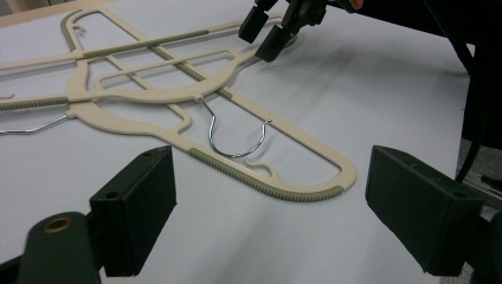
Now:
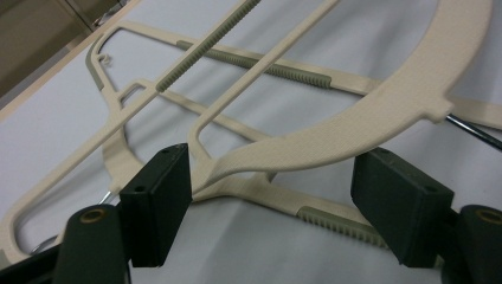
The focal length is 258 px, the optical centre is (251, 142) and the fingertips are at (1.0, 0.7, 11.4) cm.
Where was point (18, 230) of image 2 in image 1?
out of view
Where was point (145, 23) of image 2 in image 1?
[121, 16]
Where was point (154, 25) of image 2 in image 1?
[128, 21]
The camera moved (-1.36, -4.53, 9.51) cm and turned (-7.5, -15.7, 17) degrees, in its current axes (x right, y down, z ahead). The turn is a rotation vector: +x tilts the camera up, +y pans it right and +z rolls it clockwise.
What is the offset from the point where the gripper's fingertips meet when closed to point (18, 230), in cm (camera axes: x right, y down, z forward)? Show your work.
In image 1: out of view, so can't triangulate
Depth: about 16.4 cm
Right of the camera: about -15.0 cm
Down from the camera: about 5.7 cm
From the fingertips = (right, down, depth) - fingertips = (-15.0, 5.7, 16.4) - (1.0, 0.7, 11.4) = (-16.0, 5.0, 5.0) cm
Would closing now pinch that exact spot? no
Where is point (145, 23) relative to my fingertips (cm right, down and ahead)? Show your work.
In image 1: (121, 16)
Lens distortion: small
With the camera's turn undone = (121, 16) rotated by (7.5, 15.7, -17) degrees = (162, 21)
Shift in x = 162 - 145 = 17 px
Pixels from centre = 162 - 251 = -89 px
Depth = (focal length * move right - pixels from centre * move ahead) / shift = (258 * (-1.36) - (-89) * 9.51) / 17 = (-350.88 - (-846.39)) / 17 = 495.51 / 17 = 29.1 cm
Right of the camera: about -12.1 cm
Down from the camera: about -13.6 cm
From the fingertips = (right, down, depth) - fingertips = (-12.1, -13.6, 29.1) - (1.0, 0.7, 11.4) = (-13.1, -14.3, 17.7) cm
Would closing now pinch that exact spot? no
